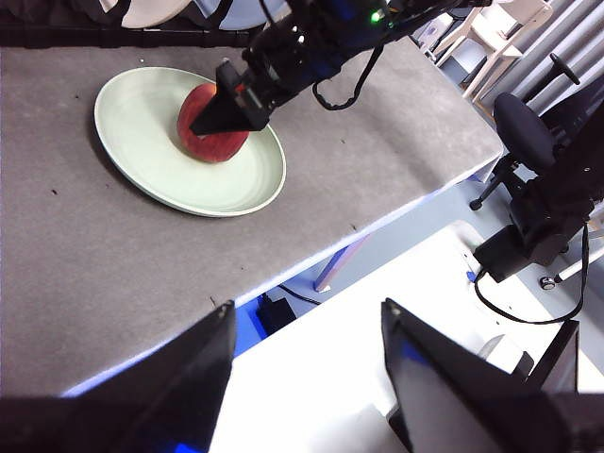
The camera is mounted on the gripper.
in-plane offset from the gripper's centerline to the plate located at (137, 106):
0.18m to the left, 0.03m up
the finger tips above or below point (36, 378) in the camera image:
above
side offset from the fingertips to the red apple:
0.09m to the left
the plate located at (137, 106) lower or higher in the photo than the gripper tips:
higher
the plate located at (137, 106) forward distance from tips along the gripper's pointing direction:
0.36m
